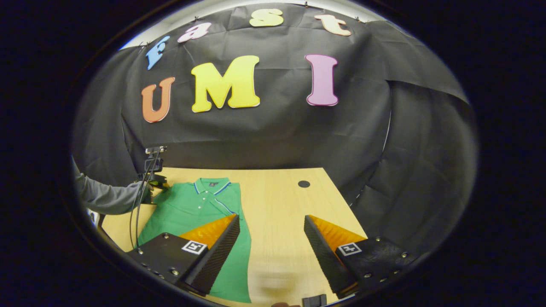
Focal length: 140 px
The distance between the lens and point 380,167 is 641 mm.
The distance between the lens and point 337,244 is 77 mm.
The distance between the lens and point 365,244 is 61 mm.
The distance between the lens and point 221,214 is 419 mm.
